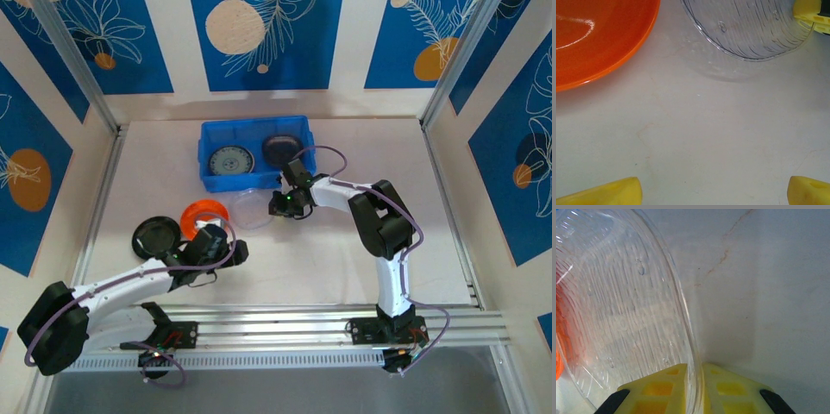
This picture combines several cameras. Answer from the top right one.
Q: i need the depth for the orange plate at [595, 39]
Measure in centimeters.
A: 11.3 cm
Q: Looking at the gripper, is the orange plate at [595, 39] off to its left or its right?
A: left
